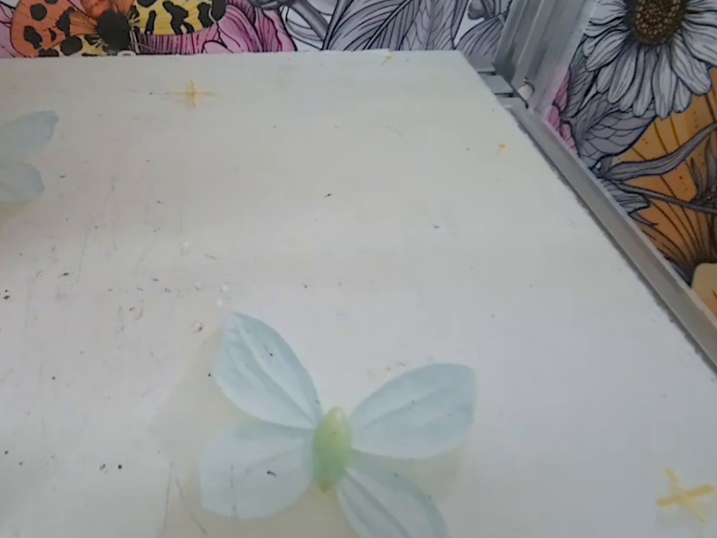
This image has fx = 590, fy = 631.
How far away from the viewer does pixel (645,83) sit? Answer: Somewhere near 42.2 centimeters.
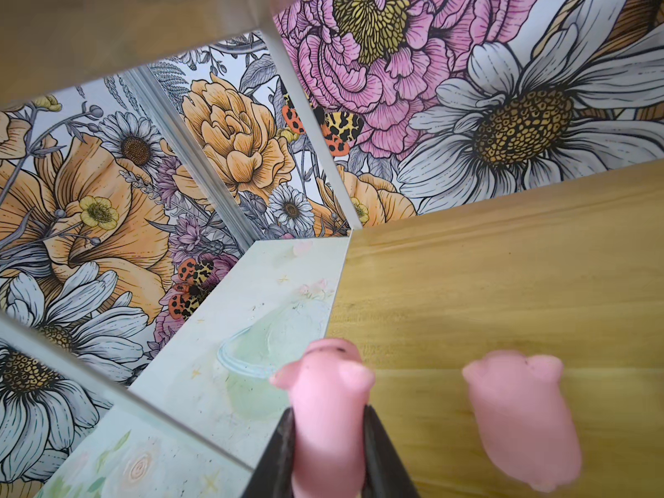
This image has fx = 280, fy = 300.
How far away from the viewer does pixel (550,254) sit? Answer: Somewhere near 16.5 centimeters.
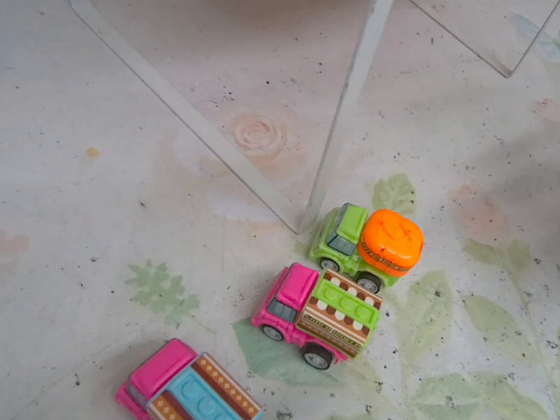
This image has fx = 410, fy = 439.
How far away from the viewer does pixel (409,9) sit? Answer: Somewhere near 40.8 centimeters.
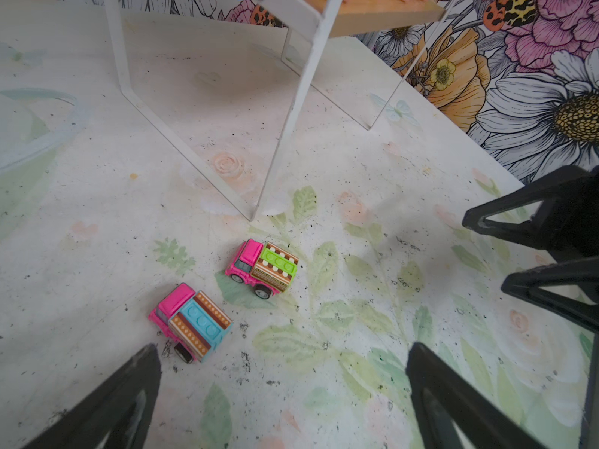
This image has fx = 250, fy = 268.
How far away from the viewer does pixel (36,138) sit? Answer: Somewhere near 19.9 centimeters.
